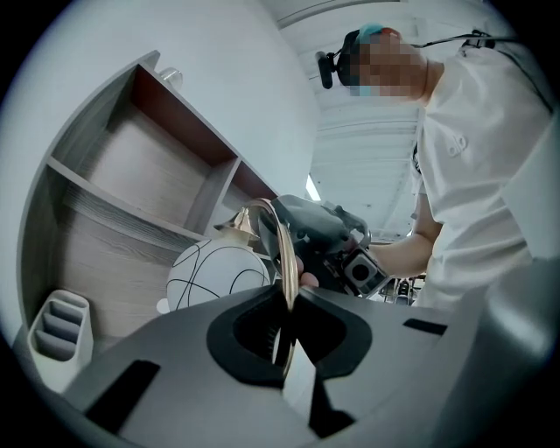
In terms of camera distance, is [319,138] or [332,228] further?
[319,138]

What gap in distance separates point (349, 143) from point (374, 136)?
0.381m

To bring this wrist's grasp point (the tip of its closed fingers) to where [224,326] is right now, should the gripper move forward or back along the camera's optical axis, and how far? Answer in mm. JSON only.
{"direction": "back", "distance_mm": 60}

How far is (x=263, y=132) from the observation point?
57.2cm

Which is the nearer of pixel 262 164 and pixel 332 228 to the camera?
pixel 332 228

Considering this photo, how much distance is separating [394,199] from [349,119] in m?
2.086

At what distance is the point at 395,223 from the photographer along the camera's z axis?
3.224 metres

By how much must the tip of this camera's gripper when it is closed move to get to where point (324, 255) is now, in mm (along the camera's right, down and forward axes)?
(46, -11, 51)

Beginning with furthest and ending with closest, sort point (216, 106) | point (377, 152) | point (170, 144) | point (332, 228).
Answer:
point (377, 152), point (216, 106), point (170, 144), point (332, 228)

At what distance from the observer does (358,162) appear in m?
1.918

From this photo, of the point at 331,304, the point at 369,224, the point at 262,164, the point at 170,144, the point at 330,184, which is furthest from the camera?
the point at 369,224

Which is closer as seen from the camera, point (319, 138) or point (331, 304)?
point (331, 304)

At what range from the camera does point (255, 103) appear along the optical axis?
1.650ft

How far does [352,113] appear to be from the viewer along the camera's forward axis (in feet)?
4.121

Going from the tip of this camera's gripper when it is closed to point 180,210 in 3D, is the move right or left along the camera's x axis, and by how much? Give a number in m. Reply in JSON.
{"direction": "left", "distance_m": 0.281}

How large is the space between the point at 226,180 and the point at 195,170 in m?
0.136

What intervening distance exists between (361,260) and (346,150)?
2.217 meters

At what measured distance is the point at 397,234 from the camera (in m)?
3.740

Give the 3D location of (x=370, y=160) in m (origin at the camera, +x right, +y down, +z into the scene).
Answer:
(1.441, -1.016, 1.802)

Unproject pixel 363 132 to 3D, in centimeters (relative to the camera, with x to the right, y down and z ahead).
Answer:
(111.5, -123.8, 143.2)

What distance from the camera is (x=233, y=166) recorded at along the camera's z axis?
0.981 ft

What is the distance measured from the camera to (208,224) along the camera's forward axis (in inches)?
10.19

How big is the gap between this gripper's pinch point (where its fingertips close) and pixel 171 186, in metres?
0.367

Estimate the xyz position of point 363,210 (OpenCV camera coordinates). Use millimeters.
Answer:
(2160, -328, 3174)

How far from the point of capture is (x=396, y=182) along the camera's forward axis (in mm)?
1975

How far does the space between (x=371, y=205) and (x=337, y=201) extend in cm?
85.7

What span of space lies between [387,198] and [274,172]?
2.977 meters
